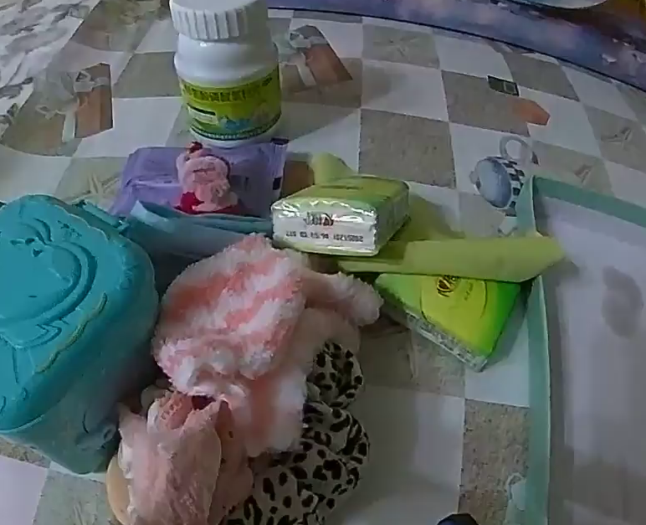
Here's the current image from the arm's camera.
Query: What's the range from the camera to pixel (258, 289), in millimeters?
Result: 187 mm.
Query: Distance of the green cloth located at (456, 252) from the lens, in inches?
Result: 9.1 in.
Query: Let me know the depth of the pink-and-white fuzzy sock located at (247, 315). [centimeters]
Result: 17.7 cm.
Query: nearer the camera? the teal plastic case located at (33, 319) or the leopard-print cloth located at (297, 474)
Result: The teal plastic case.
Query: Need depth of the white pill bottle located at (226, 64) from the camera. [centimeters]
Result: 26.2 cm.
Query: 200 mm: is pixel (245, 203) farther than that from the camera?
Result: Yes.
